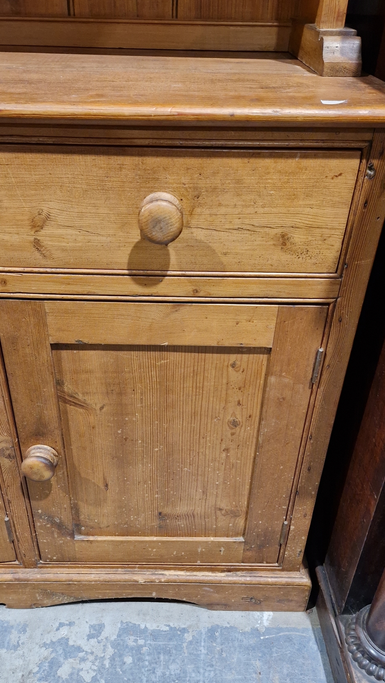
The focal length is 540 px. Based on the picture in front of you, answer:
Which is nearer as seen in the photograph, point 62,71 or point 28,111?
point 28,111

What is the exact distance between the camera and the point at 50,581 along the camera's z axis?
1.05 m

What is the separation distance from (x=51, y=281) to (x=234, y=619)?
31.1 inches

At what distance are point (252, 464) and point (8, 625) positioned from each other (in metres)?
0.61

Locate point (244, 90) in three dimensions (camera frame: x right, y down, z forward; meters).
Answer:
(0.07, -0.32, 0.70)

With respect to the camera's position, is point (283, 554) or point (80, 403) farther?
point (283, 554)

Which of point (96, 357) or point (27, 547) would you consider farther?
point (27, 547)

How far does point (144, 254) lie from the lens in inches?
28.8

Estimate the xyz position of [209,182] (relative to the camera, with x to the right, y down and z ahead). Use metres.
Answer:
(0.02, -0.20, 0.69)

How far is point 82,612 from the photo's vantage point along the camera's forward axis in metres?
1.08

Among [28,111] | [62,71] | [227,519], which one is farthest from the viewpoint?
[227,519]

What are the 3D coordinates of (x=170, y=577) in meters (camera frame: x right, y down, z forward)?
(-0.04, 0.47, 1.05)

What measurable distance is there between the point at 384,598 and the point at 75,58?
3.32 ft

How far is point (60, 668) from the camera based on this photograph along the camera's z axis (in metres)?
0.99

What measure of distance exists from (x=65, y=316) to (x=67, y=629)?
0.68 meters

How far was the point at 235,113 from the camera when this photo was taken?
2.05 feet

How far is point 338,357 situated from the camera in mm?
827

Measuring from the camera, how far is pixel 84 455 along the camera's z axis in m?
0.92

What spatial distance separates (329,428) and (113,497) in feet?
1.33

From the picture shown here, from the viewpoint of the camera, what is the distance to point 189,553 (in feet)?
3.40

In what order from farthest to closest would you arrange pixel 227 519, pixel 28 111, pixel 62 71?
pixel 227 519
pixel 62 71
pixel 28 111

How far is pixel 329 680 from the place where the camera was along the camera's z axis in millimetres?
987

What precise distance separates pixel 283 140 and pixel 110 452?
564mm
